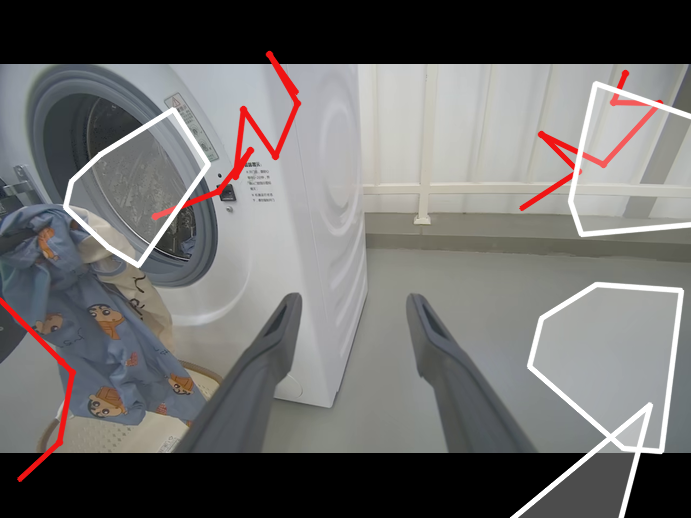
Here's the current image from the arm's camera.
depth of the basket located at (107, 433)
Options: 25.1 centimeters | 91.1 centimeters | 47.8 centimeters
47.8 centimeters
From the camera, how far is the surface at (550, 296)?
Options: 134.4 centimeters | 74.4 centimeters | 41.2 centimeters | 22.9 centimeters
74.4 centimeters
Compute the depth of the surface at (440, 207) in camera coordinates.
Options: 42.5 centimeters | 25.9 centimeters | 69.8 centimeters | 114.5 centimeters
114.5 centimeters
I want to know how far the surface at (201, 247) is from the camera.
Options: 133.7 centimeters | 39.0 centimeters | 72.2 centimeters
39.0 centimeters
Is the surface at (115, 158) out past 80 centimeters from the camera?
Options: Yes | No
No
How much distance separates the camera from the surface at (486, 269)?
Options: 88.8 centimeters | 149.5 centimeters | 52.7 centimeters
88.8 centimeters
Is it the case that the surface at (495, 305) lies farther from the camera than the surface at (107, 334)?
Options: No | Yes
Yes
